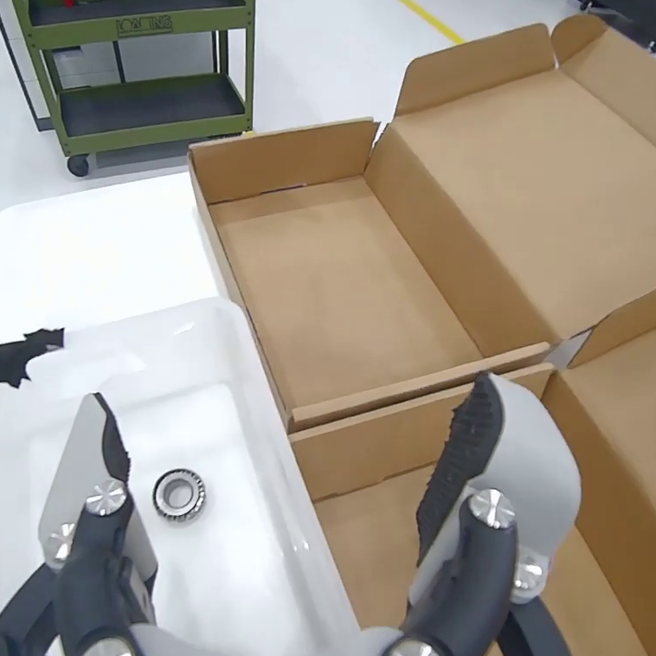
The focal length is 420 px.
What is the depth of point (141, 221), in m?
0.453
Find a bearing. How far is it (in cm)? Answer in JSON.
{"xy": [177, 492], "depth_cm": 30.7}
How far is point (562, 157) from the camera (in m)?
0.372
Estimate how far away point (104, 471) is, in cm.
9.5
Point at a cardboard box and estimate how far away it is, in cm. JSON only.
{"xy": [383, 442], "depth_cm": 28.1}
